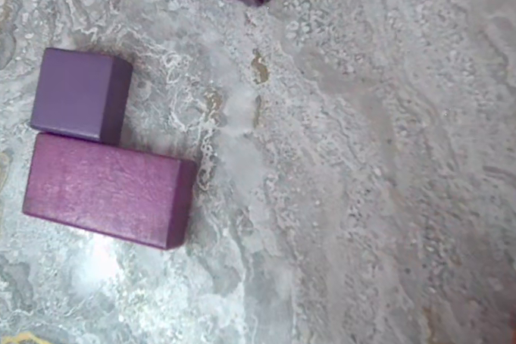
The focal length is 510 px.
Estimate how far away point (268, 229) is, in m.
0.17
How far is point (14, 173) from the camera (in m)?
0.21
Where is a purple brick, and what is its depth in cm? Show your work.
Position in the image: (106, 189)
Endpoints: (28, 176), (189, 207)
Apparent span = √((189 − 28)² + (207 − 176)²) = 164 px
Real span ≈ 6.1 cm
Distance from the camera = focal length × real span / apparent span = 510 × 6.1 / 164 = 19.0 cm
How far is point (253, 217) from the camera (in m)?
0.18
